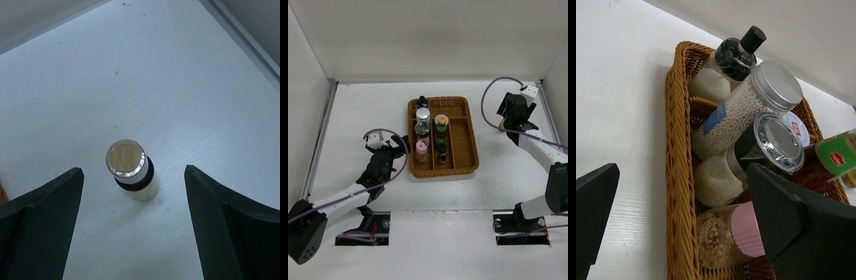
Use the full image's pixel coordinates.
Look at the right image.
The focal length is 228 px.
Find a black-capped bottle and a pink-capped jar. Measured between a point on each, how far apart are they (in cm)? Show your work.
Black-capped bottle: at (737, 52), depth ≈ 29.2 cm
Pink-capped jar: at (740, 230), depth ≈ 19.6 cm
Offset in the image plane ≈ 19.3 cm
Depth offset = 29.2 − 19.6 = 9.6 cm
Distance = √(offset in the image plane² + depth offset²) = √(19.3² + 9.6²) = 21.6 cm
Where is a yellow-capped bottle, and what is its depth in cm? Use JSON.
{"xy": [842, 154], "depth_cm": 22.2}
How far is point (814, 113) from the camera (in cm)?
59.7
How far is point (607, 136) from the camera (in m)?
0.28
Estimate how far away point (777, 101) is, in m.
0.22
